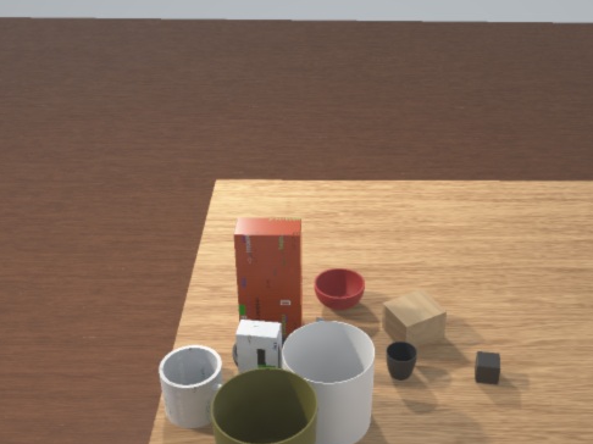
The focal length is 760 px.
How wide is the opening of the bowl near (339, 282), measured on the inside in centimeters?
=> 8.1 cm.
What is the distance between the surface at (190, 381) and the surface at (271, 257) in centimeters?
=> 21.9 cm.
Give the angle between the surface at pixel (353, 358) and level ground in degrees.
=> 89 deg.
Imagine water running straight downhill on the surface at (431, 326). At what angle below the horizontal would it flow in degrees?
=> 90 deg.
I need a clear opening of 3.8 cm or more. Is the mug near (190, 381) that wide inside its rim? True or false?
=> True.
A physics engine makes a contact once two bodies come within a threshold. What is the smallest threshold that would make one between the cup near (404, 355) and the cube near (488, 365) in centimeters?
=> 9.2 cm.
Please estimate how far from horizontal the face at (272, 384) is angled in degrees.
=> 88 deg.
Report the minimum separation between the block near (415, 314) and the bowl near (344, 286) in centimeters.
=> 5.1 cm.
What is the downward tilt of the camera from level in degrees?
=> 32 deg.
